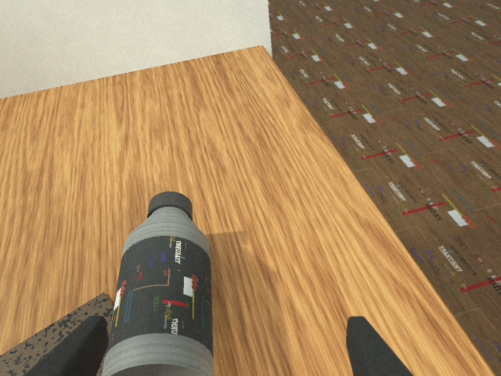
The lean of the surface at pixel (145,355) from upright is 89°.
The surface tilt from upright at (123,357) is 68°.
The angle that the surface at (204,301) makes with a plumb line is 21°.
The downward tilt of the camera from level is 40°.
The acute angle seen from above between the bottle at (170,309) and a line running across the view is 85°.
